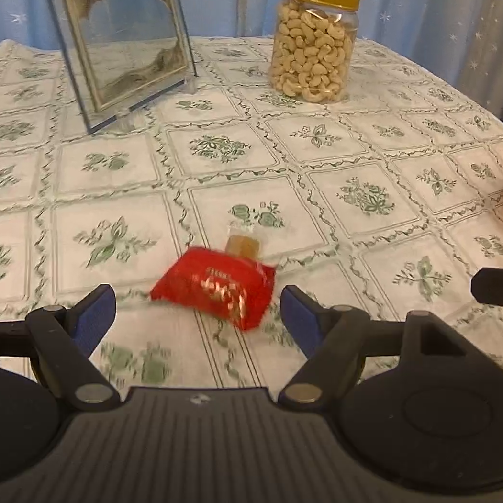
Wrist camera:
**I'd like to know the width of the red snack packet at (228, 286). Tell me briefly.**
Measured across, the red snack packet at (228, 286) comes to 1.3 in.

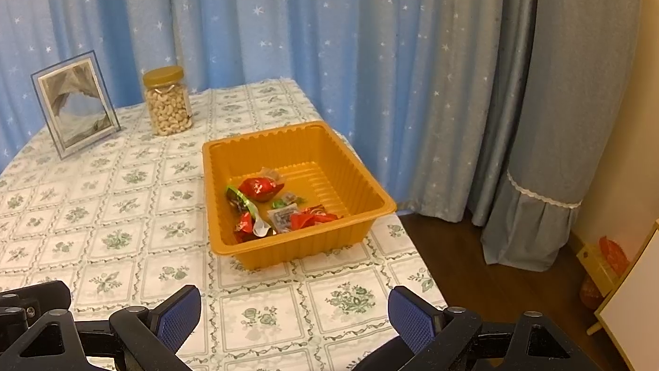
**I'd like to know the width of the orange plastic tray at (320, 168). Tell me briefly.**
Measured across, the orange plastic tray at (320, 168) comes to 8.3 in.

